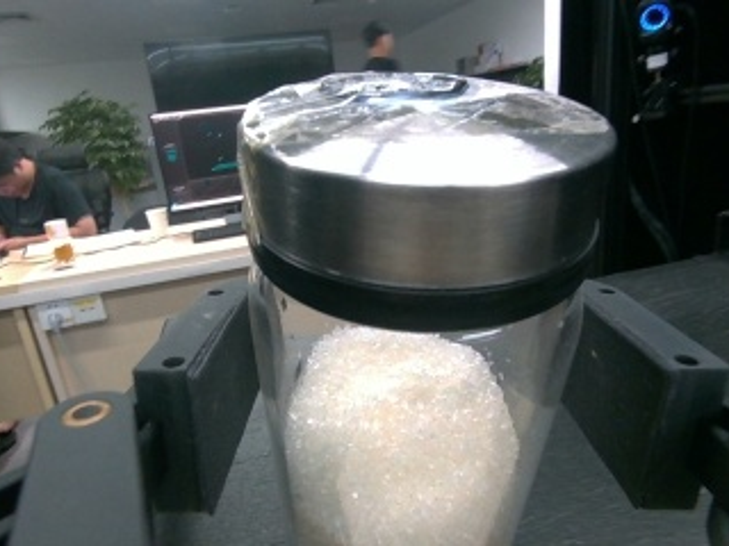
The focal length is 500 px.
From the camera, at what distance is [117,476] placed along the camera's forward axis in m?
0.06

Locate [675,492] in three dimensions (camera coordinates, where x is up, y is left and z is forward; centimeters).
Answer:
(-3.4, -4.8, 7.5)

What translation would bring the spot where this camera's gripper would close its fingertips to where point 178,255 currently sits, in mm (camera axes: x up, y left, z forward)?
(53, 509, 1216)

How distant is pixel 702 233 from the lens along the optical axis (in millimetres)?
1109

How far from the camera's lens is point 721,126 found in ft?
3.40

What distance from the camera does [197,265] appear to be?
1.31m

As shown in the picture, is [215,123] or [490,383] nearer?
[490,383]

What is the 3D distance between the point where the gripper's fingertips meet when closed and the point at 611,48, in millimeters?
1182

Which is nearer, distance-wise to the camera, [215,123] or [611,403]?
[611,403]

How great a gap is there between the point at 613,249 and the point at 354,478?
1327 mm

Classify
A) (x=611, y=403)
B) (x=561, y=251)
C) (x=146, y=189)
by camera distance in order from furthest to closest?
(x=146, y=189)
(x=611, y=403)
(x=561, y=251)

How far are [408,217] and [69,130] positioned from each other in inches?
163.69

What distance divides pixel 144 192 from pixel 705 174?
3.29 meters

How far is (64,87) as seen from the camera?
178.85 inches

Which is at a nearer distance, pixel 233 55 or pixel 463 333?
pixel 463 333

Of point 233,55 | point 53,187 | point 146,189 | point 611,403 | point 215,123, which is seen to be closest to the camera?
point 611,403

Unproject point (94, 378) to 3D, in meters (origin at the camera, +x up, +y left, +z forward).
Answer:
(-0.289, 0.735, 1.343)

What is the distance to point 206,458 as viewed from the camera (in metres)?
0.08

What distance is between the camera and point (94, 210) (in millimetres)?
2137

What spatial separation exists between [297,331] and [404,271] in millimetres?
20

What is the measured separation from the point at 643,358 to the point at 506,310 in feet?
0.09

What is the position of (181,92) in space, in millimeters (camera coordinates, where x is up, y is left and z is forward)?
(1610, 1630, 4394)

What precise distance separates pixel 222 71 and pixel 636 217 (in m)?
4.12

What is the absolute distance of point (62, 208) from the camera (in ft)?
6.61

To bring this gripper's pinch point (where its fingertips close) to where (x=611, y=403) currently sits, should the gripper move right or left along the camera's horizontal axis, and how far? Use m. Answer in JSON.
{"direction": "right", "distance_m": 0.032}

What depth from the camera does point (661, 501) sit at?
0.248ft

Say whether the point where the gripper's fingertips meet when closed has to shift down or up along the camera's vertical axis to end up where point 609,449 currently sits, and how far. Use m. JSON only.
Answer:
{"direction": "down", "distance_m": 0.022}
